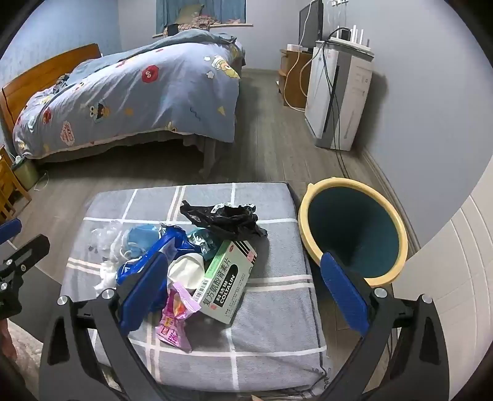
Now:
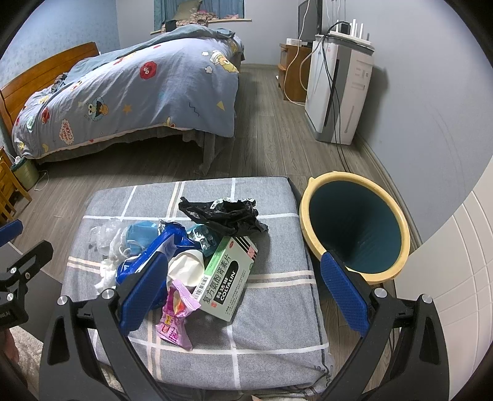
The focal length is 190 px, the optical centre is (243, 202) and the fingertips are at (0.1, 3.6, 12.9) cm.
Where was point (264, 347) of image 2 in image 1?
[263, 349]
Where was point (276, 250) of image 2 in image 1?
[275, 254]
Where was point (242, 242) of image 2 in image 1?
[242, 247]
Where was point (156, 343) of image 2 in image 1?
[155, 345]
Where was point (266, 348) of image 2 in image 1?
[265, 350]
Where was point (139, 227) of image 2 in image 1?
[140, 230]
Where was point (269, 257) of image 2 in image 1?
[268, 261]
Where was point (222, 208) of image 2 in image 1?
[223, 212]
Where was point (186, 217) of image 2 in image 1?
[186, 221]
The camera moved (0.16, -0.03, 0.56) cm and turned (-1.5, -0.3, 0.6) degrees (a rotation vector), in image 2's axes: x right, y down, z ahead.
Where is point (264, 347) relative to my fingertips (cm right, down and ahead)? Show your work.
Match in image 1: (263, 349)
Lens distortion: too large to triangulate
Depth ≈ 20.9 cm
Right of the camera ≈ 2.9 cm
Down from the camera ≈ 20.5 cm
From the fingertips = (right, down, depth) - fingertips = (2.9, 20.5, 20.9) - (0.1, 3.6, 12.9) = (2.8, 16.9, 8.0) cm
Between the fingers? no
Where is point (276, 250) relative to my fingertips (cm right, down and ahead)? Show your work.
Match in image 1: (275, 254)
Lens distortion: small
Without the rotation = (275, 254) rotated by (1.5, 0.3, -0.6) degrees = (276, 248)
Disparity in y = 248 - 250 = -2 px, too small to triangulate
Depth ≈ 31.4 cm
Right of the camera ≈ 5.5 cm
Down from the camera ≈ 8.3 cm
From the fingertips = (right, down, depth) - fingertips = (5.5, 8.3, 31.4) - (0.1, 3.6, 12.9) = (5.4, 4.7, 18.5) cm
Between the fingers? no
